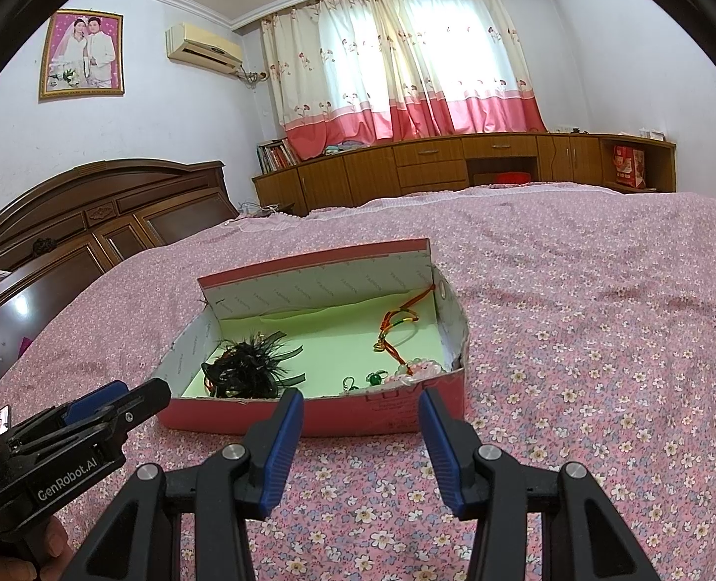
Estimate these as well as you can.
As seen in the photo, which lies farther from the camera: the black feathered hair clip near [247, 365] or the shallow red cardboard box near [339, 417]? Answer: the black feathered hair clip
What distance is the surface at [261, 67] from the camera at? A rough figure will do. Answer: around 2132 millimetres
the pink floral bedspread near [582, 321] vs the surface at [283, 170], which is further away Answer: the surface at [283, 170]
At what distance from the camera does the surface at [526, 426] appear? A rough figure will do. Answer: around 162 millimetres
